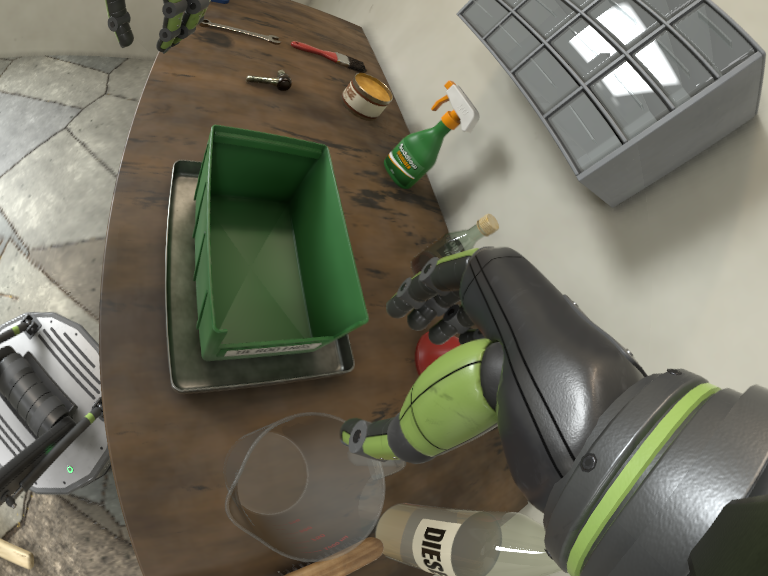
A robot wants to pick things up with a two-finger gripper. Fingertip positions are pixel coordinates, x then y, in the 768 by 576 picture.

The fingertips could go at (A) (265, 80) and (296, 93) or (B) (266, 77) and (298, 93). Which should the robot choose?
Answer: B

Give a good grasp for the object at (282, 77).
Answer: [[270, 76], [292, 96]]

